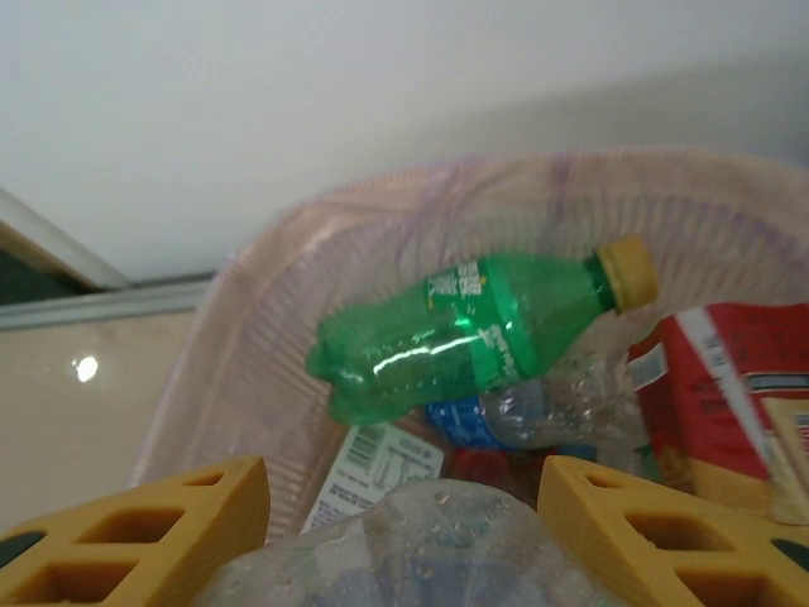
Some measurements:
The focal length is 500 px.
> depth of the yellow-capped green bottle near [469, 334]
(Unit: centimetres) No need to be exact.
21 cm
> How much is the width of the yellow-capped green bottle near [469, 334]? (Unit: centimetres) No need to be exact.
6 cm
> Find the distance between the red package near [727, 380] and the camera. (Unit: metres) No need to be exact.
0.16 m
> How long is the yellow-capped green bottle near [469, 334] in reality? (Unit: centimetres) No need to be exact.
16 cm
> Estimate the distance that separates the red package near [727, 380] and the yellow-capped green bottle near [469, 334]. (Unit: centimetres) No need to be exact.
9 cm
